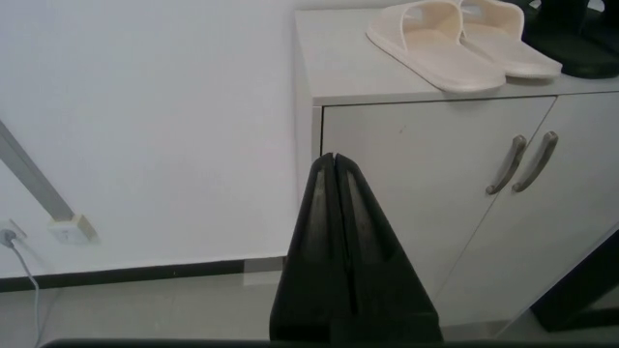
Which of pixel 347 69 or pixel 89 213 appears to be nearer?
pixel 347 69

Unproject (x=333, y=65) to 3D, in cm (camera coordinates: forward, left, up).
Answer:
(36.2, -3.2, 12.8)

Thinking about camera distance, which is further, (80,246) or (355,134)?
(80,246)

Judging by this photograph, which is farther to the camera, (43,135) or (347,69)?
(43,135)

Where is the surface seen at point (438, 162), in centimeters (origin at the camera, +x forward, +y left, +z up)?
(39.1, -16.5, 1.8)

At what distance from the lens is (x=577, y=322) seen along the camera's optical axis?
33.91 inches

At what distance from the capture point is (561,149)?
404 mm

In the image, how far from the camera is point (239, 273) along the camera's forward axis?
1038 mm

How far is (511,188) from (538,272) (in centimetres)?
32.5

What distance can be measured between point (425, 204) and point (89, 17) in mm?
608

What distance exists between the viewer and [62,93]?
0.594m

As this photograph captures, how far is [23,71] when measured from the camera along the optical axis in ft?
1.849

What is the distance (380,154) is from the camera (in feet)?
1.206

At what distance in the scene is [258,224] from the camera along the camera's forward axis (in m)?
0.896

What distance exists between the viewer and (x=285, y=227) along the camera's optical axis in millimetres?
906

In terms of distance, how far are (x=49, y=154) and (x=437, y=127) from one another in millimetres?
766

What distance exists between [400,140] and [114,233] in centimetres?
82.7
